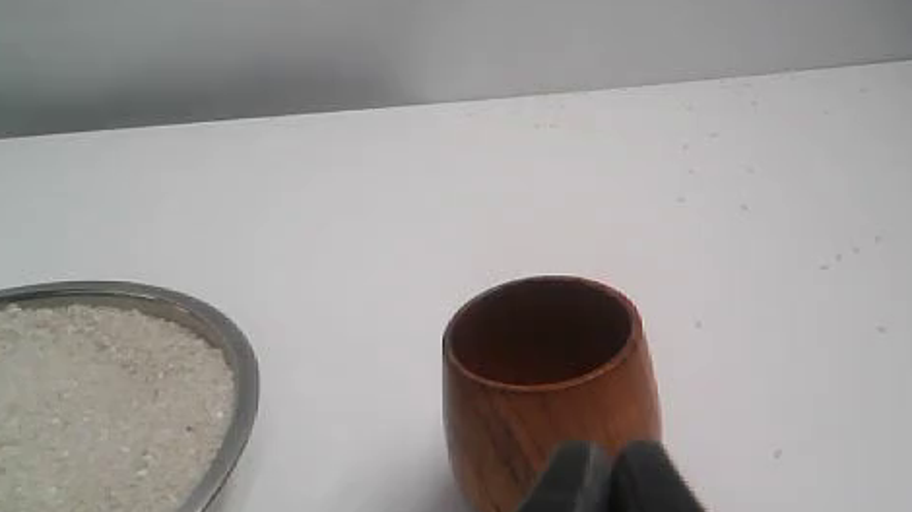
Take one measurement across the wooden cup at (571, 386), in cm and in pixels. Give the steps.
Physical size ≈ 7.0 cm
Edge pixels: (445, 418), (650, 367)
Size in pixels = sqrt((650 - 445)^2 + (418 - 367)^2) = 211 px
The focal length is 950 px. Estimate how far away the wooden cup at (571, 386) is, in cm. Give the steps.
Distance from the camera = focal length * physical size / size in pixels = 950 * 7.0 / 211 = 31.5 cm
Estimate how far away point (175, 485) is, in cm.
34.3
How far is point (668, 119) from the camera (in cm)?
62.8
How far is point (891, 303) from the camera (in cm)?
44.6
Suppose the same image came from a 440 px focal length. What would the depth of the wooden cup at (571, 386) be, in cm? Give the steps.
Distance from the camera = focal length * physical size / size in pixels = 440 * 7.0 / 211 = 14.6 cm
